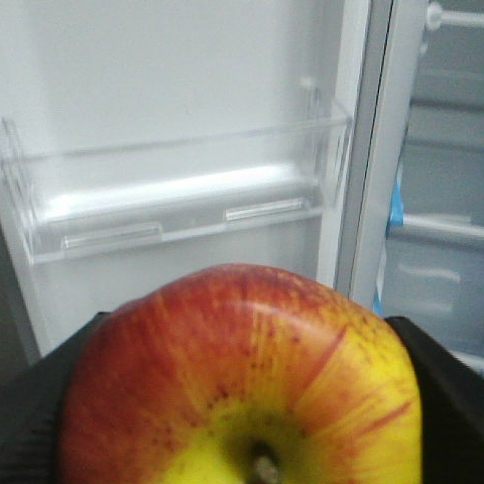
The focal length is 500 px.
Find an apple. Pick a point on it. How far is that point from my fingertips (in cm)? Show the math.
Where the fingertips would meet: pixel (255, 348), depth ≈ 12.0 cm
Apple: pixel (243, 373), depth ≈ 8.2 cm
Ahead = object depth - fingertip depth = 8.2 - 12.0 = -3.8 cm
Right of the fingertips ≈ -0.2 cm
Down from the fingertips ≈ -0.5 cm
Distance = √(ahead² + right² + down²) = √((-3.8)² + (-0.2)² + (-0.5)²) = 3.8 cm
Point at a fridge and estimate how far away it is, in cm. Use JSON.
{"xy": [375, 148], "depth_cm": 54.4}
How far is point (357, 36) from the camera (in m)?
0.432
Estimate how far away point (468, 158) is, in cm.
101.5
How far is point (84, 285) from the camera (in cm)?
51.7
